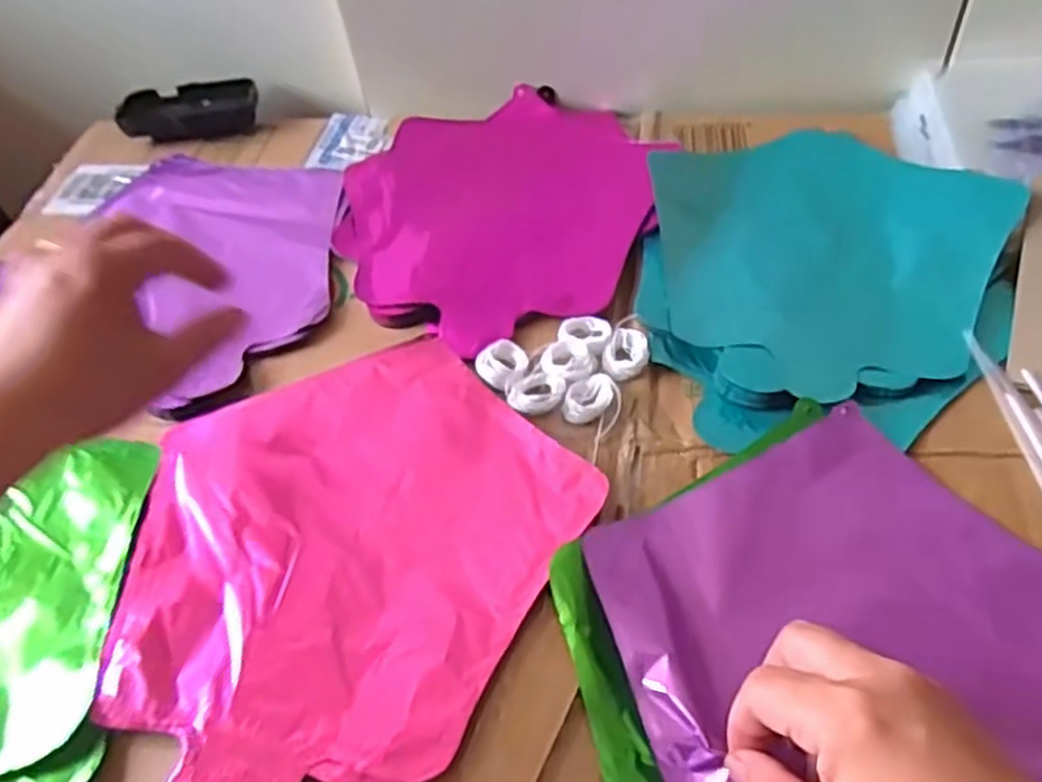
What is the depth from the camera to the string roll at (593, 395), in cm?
44.8
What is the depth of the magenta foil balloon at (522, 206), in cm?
57.4
